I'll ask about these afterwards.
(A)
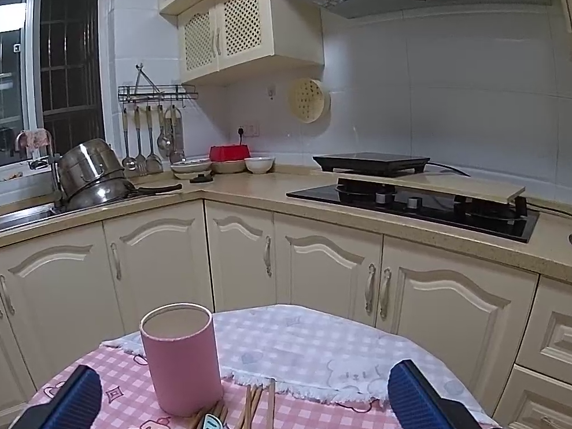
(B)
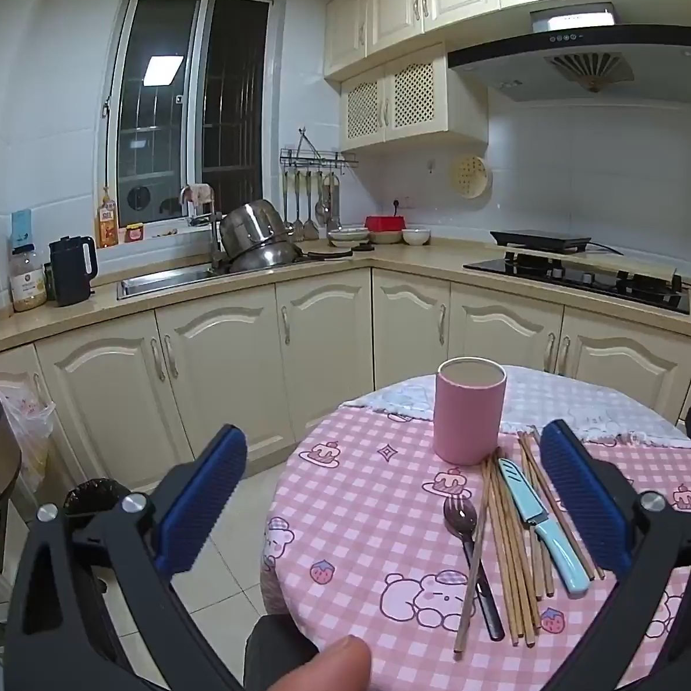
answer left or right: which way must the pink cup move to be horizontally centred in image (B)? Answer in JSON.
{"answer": "left"}
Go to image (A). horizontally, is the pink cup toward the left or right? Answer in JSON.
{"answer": "left"}
